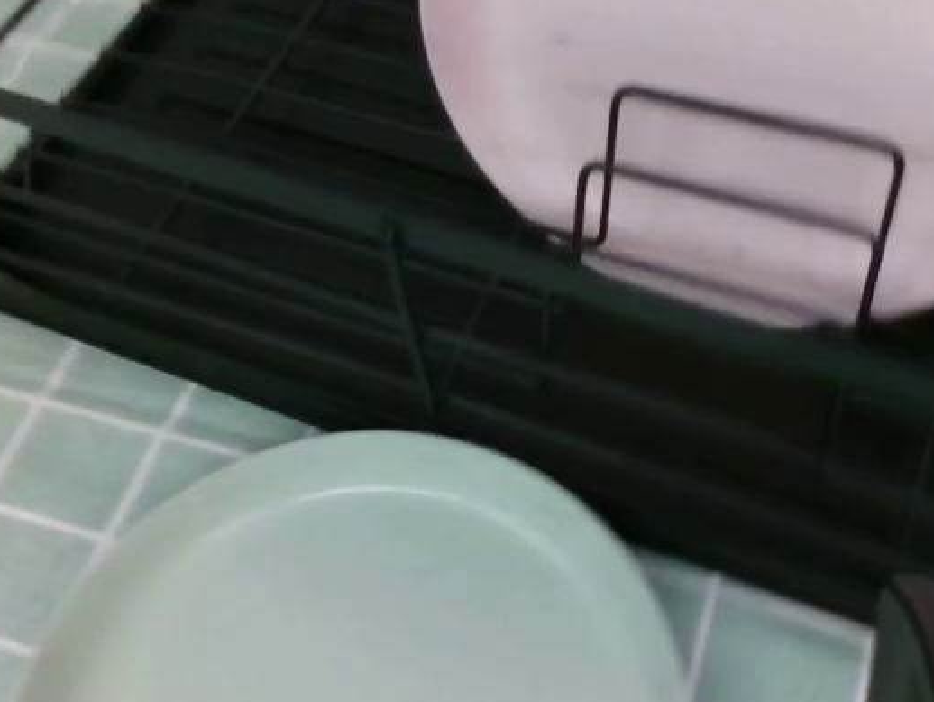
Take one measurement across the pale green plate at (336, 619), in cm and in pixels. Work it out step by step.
True span ≈ 18.6 cm
Edges: (67, 601), (657, 601)
Apparent span = 657 − 67 = 590 px
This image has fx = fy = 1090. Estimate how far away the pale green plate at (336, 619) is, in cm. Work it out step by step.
Depth = focal length × true span ÷ apparent span = 1090 × 18.6 ÷ 590 = 34.4 cm
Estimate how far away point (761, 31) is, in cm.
33.9
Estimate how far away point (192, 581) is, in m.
0.36
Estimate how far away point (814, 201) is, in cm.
36.3
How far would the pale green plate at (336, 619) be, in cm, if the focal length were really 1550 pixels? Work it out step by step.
Depth = focal length × true span ÷ apparent span = 1550 × 18.6 ÷ 590 = 48.9 cm
